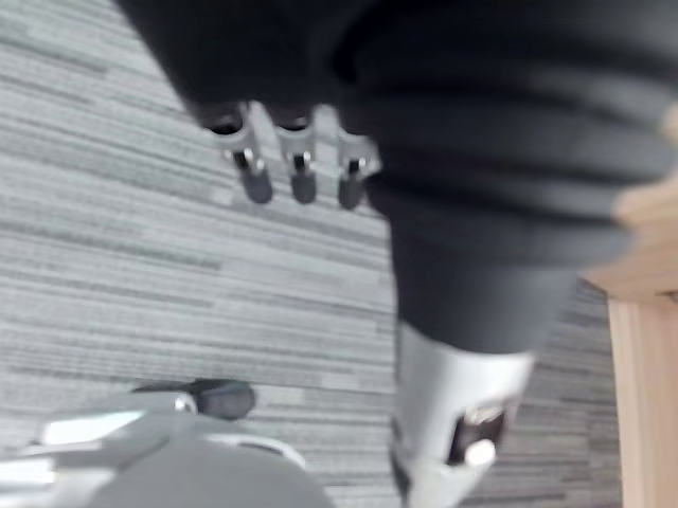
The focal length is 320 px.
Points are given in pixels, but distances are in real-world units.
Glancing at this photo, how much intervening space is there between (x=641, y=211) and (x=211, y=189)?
32.27 inches

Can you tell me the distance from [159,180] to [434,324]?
2.195ft

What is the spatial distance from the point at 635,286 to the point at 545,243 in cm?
112.1

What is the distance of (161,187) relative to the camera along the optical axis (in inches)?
23.51

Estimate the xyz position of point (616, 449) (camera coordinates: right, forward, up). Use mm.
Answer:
(732, 875, -517)

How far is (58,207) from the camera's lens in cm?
53.5

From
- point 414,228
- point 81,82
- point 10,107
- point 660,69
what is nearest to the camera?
point 660,69

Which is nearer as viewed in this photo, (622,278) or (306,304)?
(306,304)

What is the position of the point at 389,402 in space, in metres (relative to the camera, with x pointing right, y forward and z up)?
(0.085, 0.664, -0.293)

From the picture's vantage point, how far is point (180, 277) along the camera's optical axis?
57.6cm

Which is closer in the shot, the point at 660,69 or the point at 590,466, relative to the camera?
the point at 660,69

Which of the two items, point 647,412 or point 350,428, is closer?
point 350,428

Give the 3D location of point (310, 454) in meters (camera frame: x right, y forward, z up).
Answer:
(-0.069, 0.596, -0.359)

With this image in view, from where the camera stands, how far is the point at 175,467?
0.372 feet

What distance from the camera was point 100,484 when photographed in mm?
98

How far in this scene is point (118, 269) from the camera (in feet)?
1.788

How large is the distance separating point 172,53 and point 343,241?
63.6 cm

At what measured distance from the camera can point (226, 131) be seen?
0.128 meters

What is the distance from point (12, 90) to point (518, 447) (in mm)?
1248

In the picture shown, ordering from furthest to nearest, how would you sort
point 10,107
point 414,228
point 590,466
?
point 590,466 → point 10,107 → point 414,228

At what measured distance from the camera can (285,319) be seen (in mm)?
625

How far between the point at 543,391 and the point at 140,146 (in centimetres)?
106.4

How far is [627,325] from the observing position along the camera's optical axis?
0.914 metres
